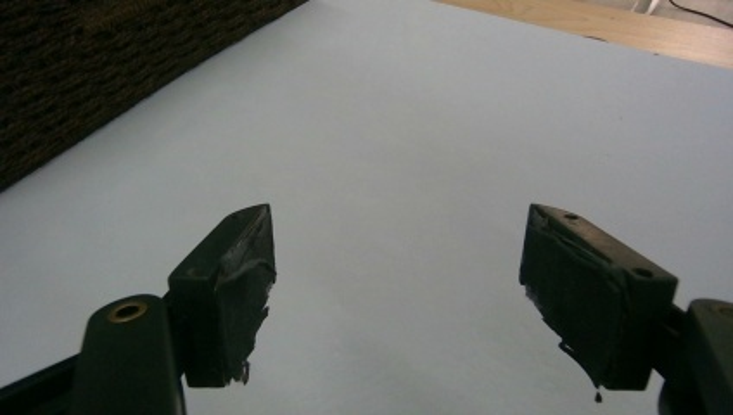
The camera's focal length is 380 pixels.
Tell me: the spot at x=275, y=140 or the spot at x=538, y=19, which is nearer the camera? spot at x=275, y=140
Is the spot at x=23, y=344 less than 30 centimetres away from where the picture was taken? yes
Tell me the depth offset from the spot at x=560, y=142 to the spot at x=135, y=38. Report lengths in cm. Leave out the unit. 5.0
